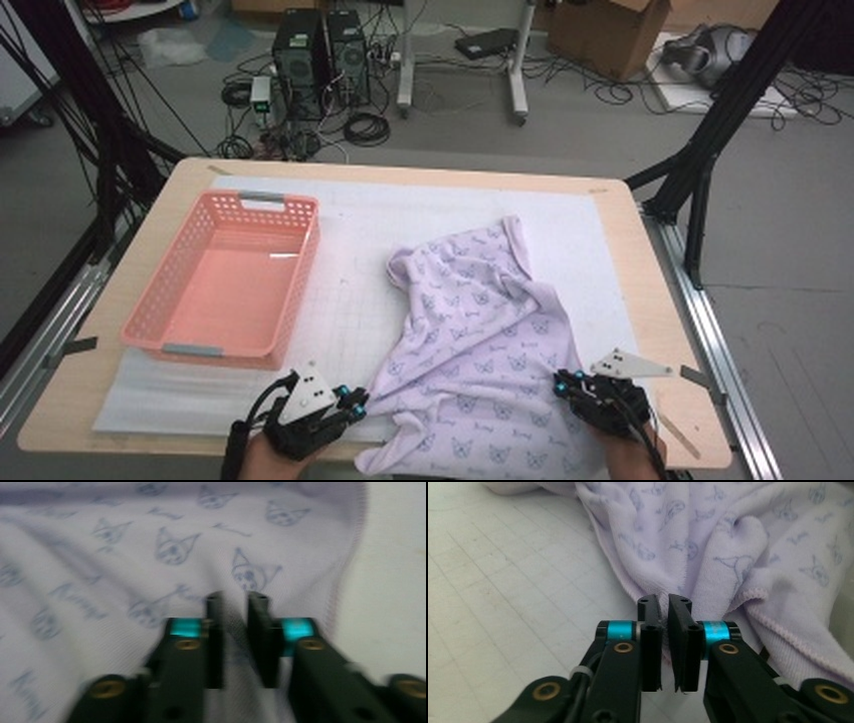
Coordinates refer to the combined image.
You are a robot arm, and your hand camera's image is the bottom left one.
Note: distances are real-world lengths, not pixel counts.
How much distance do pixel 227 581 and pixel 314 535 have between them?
0.073 meters

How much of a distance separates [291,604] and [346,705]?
0.053m

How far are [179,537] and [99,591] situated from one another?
0.056m

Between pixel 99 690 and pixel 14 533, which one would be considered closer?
pixel 99 690

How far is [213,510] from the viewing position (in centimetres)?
14.9

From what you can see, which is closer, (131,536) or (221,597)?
(221,597)

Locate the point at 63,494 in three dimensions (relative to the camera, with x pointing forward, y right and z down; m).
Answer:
(0.181, -0.125, -0.091)

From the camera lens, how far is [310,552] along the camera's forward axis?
0.131 m

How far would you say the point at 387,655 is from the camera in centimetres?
10.1

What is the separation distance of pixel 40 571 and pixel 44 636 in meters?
0.051

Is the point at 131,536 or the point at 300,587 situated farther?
the point at 131,536

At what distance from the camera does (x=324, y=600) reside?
0.118m

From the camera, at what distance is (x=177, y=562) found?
4.76 inches

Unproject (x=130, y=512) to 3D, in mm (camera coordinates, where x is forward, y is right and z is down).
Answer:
(161, -61, -67)

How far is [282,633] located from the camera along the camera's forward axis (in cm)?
7.4

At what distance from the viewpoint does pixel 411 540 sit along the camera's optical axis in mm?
134

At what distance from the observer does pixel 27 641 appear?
0.117 metres
